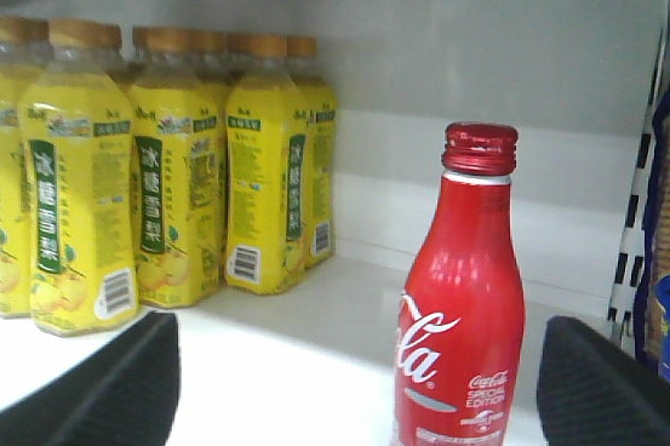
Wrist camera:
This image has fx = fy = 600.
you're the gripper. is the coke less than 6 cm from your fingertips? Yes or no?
No
